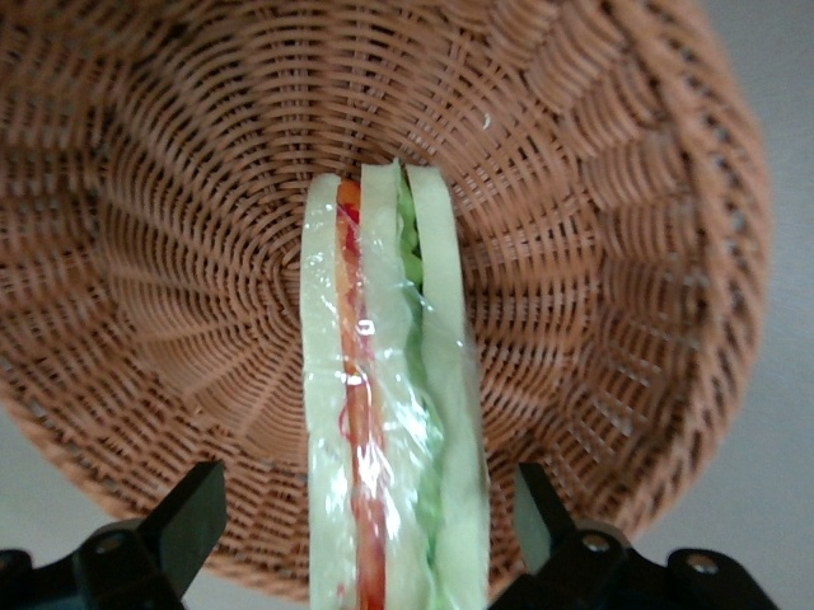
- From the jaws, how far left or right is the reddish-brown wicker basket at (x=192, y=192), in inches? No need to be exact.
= left by 3
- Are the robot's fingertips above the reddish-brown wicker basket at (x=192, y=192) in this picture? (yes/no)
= No
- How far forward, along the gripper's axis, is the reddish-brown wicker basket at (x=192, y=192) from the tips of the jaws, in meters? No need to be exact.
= 0.05
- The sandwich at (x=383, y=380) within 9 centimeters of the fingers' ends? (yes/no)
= Yes
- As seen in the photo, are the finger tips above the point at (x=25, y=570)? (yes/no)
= Yes
